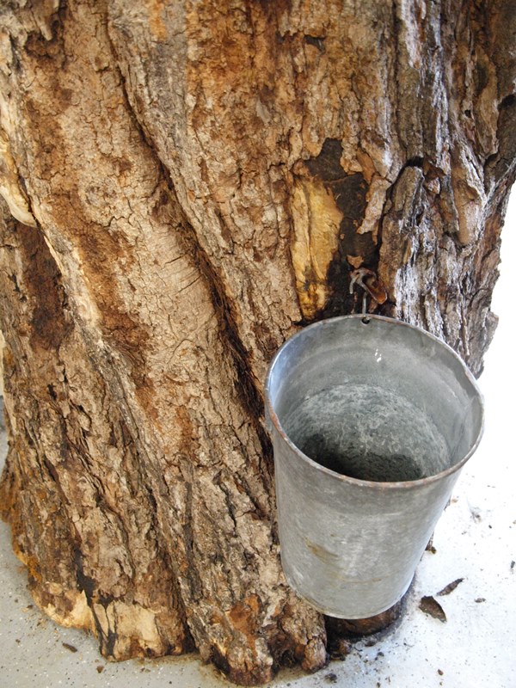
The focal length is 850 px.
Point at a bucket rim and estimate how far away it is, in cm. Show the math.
Pixel: (359, 480)
Edges: (267, 370), (479, 444)
Span in the image = sqrt((479 - 267)^2 + (444 - 370)^2) = 225 px
Physical span: about 22.6 cm
Depth = focal length * physical span / span in the image = 850 * 22.6 / 225 = 85.4 cm
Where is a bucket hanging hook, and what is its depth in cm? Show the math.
Pixel: (368, 286)
Edges: (356, 269), (380, 304)
Span in the image = sqrt((380 - 356)^2 + (304 - 269)^2) = 42 px
Physical span: about 5.3 cm
Depth = focal length * physical span / span in the image = 850 * 5.3 / 42 = 107.3 cm
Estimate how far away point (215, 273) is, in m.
1.055
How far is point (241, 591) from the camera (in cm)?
123.9
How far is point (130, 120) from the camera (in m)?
0.969
